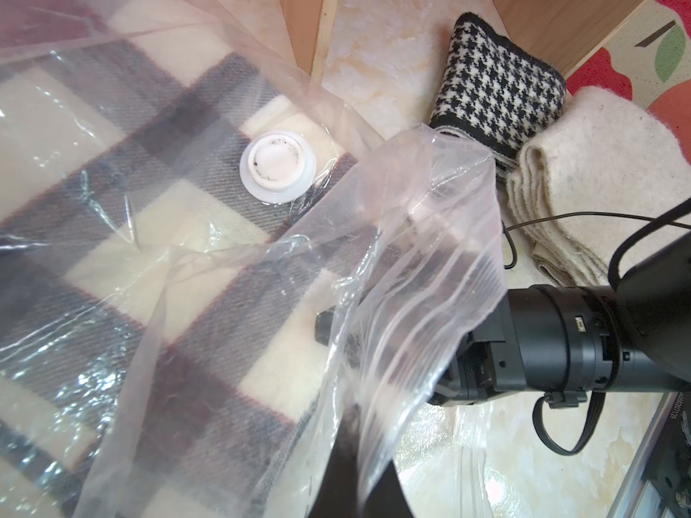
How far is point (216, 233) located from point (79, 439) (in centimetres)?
11.9

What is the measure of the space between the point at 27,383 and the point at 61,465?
0.04 meters

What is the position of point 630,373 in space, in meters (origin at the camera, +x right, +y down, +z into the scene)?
(0.145, 0.054, 0.139)

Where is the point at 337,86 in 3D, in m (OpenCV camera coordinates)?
(-0.009, -0.189, 0.338)

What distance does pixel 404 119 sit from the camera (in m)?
0.35

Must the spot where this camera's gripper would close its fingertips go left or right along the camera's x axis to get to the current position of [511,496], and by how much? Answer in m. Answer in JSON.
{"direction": "right", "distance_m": 0.146}

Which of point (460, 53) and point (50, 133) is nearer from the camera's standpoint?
point (50, 133)

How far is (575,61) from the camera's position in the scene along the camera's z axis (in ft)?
1.26

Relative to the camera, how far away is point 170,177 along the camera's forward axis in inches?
7.31

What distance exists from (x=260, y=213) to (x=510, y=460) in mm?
305

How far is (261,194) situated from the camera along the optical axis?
20.5 centimetres

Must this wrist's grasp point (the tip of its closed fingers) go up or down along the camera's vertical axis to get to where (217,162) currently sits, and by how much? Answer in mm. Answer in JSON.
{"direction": "up", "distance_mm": 109}

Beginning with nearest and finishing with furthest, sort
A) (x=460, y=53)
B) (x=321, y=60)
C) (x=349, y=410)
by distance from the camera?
1. (x=349, y=410)
2. (x=321, y=60)
3. (x=460, y=53)

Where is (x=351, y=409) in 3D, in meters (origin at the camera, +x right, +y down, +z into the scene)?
(0.002, 0.042, 0.087)

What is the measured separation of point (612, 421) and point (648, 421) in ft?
0.19

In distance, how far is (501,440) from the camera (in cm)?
27.0

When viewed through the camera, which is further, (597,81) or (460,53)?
(597,81)

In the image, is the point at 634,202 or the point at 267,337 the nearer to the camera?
the point at 267,337

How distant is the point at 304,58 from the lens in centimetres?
29.8

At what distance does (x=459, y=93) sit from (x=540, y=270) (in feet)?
0.72

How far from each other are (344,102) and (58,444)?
34.0cm

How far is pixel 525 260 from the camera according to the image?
13.24 inches

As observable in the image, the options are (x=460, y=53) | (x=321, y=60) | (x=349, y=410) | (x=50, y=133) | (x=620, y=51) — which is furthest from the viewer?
(x=620, y=51)

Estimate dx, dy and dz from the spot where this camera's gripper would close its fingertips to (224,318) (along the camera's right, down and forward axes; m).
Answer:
(-0.079, -0.015, 0.086)

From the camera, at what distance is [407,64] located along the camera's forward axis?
0.38 metres

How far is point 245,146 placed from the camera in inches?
8.05

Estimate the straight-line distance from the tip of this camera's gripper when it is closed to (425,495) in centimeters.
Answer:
20.7
